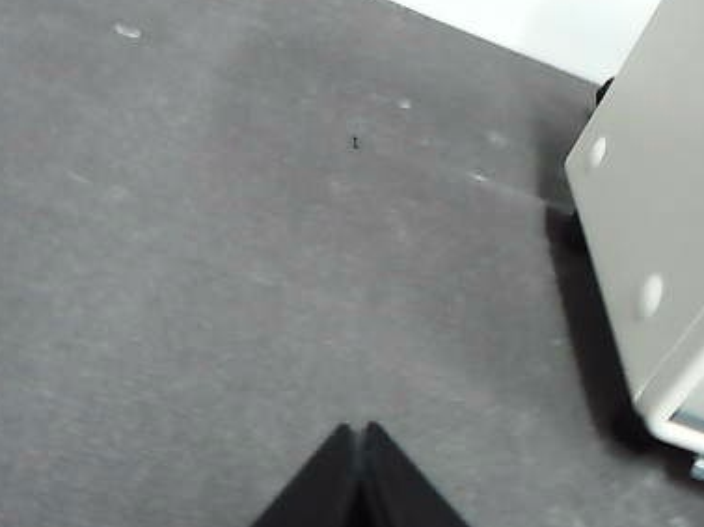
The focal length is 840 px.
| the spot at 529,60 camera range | 72.2 centimeters |
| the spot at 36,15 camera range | 45.9 centimeters |
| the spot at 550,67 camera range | 73.0 centimeters |
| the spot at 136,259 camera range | 32.9 centimeters |
